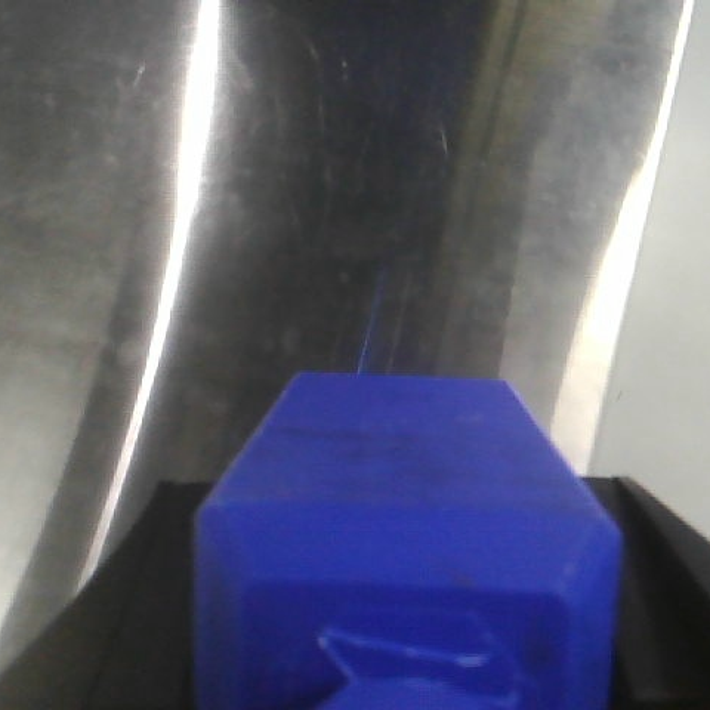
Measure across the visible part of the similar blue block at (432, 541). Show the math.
True size ≈ 4.1 cm
Edge pixels: (195, 541), (620, 541)
Apparent size = 620 - 195 = 425 px
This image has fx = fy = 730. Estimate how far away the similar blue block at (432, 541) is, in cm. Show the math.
Depth = focal length · true size / apparent size = 730 · 4.1 / 425 = 7.0 cm
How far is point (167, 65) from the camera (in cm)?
21.8
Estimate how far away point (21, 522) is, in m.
0.21
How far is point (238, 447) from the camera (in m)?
0.22
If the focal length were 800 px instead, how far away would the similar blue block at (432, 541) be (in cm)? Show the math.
Depth = focal length · true size / apparent size = 800 · 4.1 / 425 = 7.7 cm
